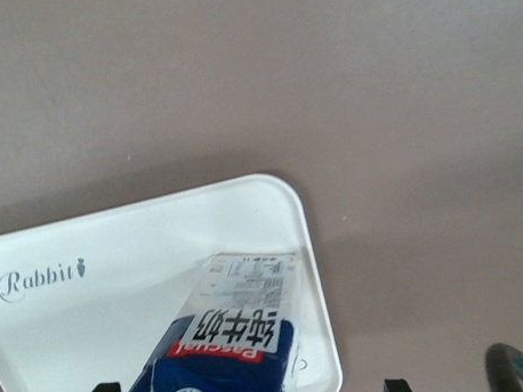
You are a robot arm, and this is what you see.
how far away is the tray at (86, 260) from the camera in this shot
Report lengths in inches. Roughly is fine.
14 inches.
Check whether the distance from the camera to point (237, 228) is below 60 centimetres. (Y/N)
Y.
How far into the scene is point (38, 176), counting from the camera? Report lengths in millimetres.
358 millimetres.
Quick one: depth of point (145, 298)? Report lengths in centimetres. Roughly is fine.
37 centimetres.
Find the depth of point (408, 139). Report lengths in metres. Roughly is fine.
0.33 metres.
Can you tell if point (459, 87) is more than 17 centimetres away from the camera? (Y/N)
Y.
